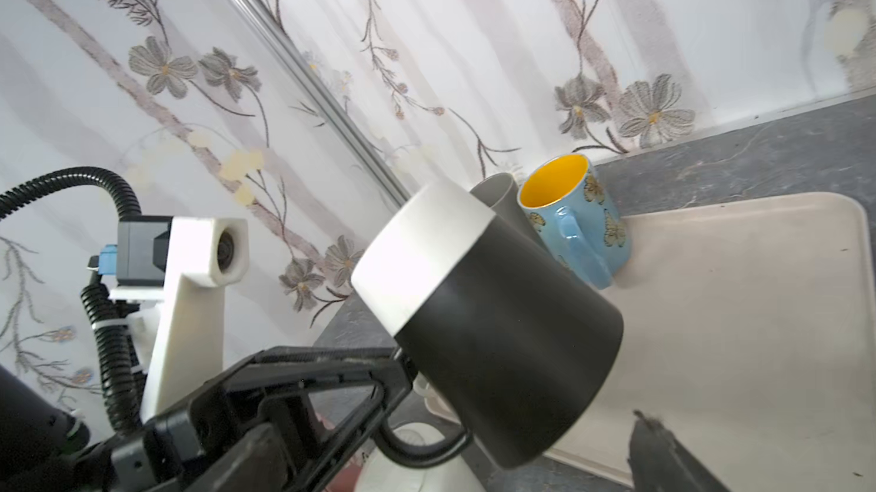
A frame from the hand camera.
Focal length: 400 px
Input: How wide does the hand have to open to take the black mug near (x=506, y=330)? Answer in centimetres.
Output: 7.1 cm
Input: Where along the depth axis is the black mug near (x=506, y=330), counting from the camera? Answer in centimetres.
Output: 15.4 cm
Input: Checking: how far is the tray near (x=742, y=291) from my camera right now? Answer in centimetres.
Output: 33.8 cm
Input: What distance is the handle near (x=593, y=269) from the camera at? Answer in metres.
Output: 0.377 m
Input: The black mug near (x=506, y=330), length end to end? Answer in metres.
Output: 0.102 m
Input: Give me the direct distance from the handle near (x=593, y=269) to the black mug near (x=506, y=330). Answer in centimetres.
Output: 24.9 cm
